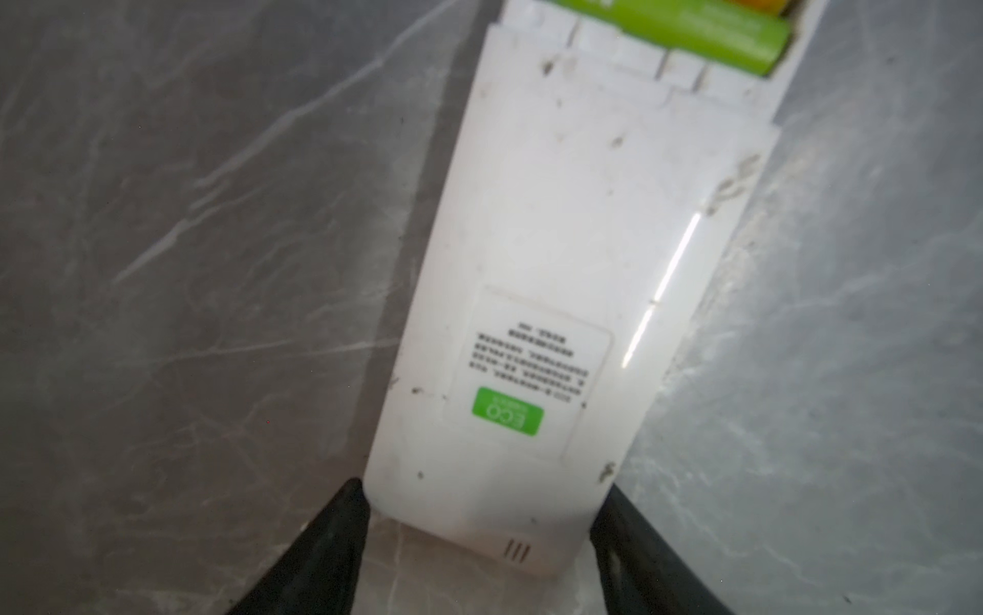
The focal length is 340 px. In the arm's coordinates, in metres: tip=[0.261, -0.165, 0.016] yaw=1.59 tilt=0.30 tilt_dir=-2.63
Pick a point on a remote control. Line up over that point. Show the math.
Remote control: at (558, 240)
Where the gripper would land: (476, 500)
Gap right in the picture ≈ 0.018 m
Gap up in the picture ≈ 0.067 m
Picture right, in the arm's axes = (cos(yaw), sin(yaw)) = (cos(1.59), sin(1.59)) = (-0.019, 1.000)
Picture up, in the arm's axes = (-sin(yaw), cos(yaw)) = (-1.000, -0.019)
Move = gap right × picture right + gap up × picture up = 0.018 × (-0.019, 1.000) + 0.067 × (-1.000, -0.019) = (-0.067, 0.017) m
Target = tip + move = (0.261, -0.165) + (-0.067, 0.017) = (0.194, -0.148) m
Length of the move = √((-0.067)² + 0.017²) = 0.069 m
Lined up already (within 0.02 m)? 0.069 ≥ 0.02, so no
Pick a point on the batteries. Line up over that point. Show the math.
Batteries: at (707, 32)
Where the gripper would land: (476, 500)
Gap right in the picture ≈ 0.042 m
Gap up in the picture ≈ 0.100 m
Picture right, in the arm's axes = (cos(yaw), sin(yaw)) = (cos(1.59), sin(1.59)) = (-0.019, 1.000)
Picture up, in the arm's axes = (-sin(yaw), cos(yaw)) = (-1.000, -0.019)
Move = gap right × picture right + gap up × picture up = 0.042 × (-0.019, 1.000) + 0.100 × (-1.000, -0.019) = (-0.101, 0.040) m
Target = tip + move = (0.261, -0.165) + (-0.101, 0.040) = (0.160, -0.125) m
Length of the move = √((-0.101)² + 0.040²) = 0.109 m
Lined up already (within 0.02 m)? 0.109 ≥ 0.02, so no
